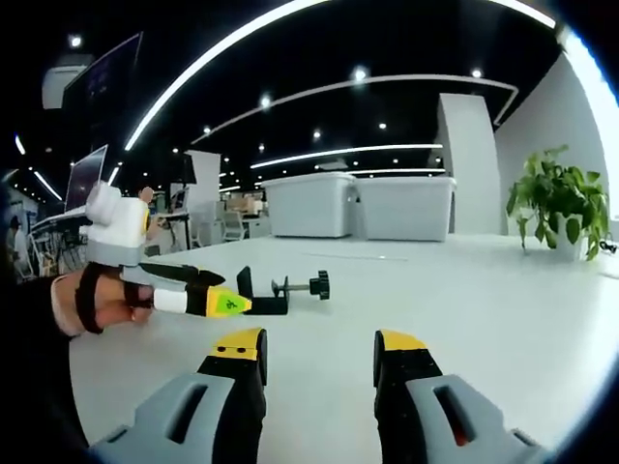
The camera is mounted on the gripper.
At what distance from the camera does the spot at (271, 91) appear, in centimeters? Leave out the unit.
267.9

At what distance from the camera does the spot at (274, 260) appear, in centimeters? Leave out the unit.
50.9

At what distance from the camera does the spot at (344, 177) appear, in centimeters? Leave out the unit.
82.1

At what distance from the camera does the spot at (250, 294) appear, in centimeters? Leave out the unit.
24.3

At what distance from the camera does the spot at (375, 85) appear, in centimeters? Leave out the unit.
252.8

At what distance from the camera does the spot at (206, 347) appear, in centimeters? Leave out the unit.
14.7

